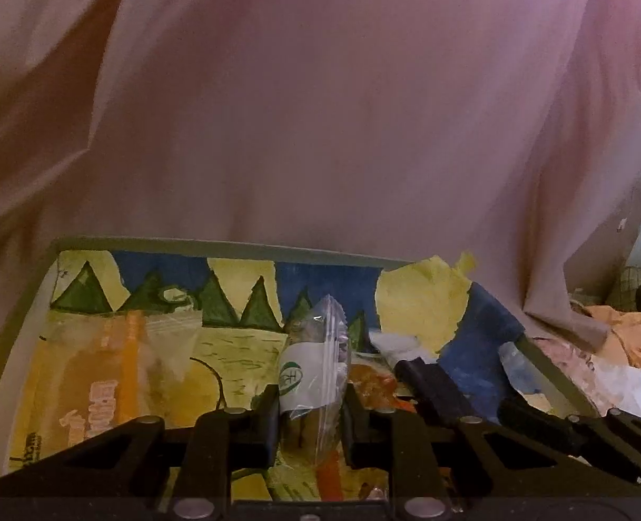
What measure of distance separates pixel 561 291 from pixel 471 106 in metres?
0.39

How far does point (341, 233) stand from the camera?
0.37m

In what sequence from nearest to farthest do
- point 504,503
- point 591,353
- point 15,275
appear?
point 504,503, point 15,275, point 591,353

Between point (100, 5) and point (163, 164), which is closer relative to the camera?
point (100, 5)

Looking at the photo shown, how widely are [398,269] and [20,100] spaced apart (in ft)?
1.07

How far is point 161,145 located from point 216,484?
304 mm

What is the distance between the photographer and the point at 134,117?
282mm

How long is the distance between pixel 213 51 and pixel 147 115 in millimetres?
79

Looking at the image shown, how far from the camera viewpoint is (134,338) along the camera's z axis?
0.15 meters

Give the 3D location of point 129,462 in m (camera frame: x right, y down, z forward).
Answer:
(-0.040, 0.041, 0.066)

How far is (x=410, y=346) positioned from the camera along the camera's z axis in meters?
0.28

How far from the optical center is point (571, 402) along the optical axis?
22.6 centimetres

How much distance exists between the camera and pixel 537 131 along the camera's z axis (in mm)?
439

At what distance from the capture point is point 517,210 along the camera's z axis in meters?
0.51

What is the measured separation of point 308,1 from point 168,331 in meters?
0.30

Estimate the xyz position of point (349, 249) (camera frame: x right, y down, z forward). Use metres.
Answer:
(0.027, -0.010, 0.373)

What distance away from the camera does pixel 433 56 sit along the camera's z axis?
1.051 feet

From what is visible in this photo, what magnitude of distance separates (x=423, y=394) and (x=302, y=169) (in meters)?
0.21

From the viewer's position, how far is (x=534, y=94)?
1.247 ft

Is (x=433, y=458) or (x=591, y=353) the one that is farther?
(x=591, y=353)

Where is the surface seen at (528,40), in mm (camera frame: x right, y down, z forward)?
(219, -239, 328)

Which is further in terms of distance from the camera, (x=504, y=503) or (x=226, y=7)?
(x=226, y=7)

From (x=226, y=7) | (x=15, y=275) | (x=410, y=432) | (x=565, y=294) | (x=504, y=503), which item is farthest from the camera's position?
(x=565, y=294)
